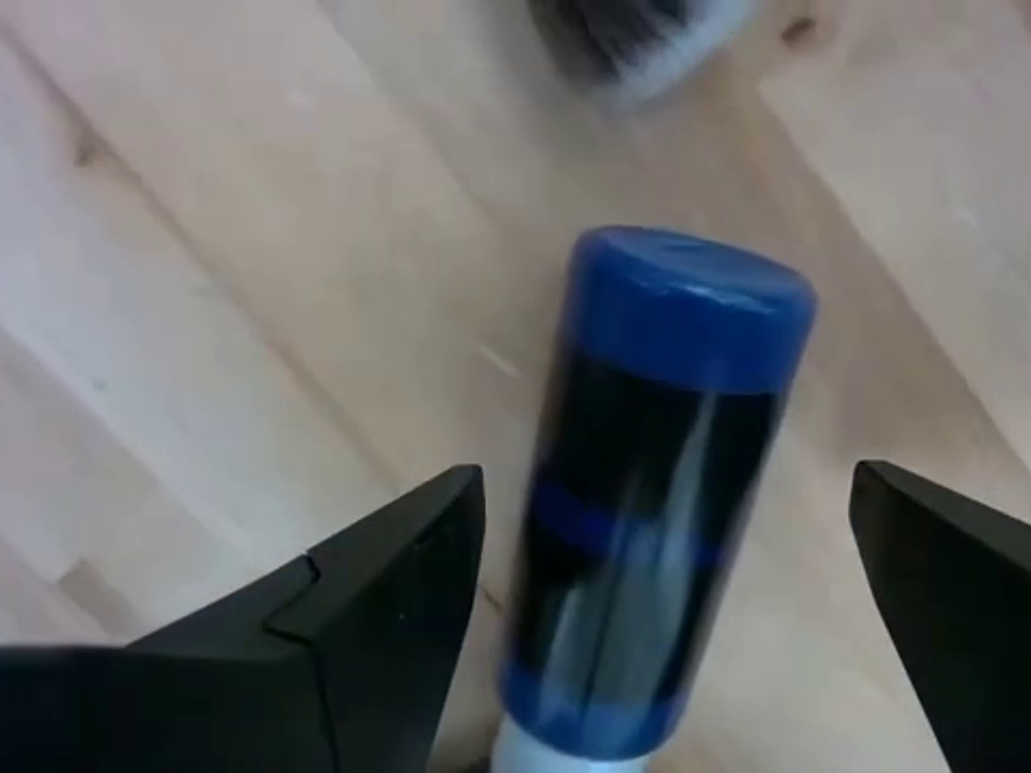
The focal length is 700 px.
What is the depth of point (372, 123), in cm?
11.2
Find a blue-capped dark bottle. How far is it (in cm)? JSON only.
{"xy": [677, 344], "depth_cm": 8.2}
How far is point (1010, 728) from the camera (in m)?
0.07
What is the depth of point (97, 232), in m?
0.13
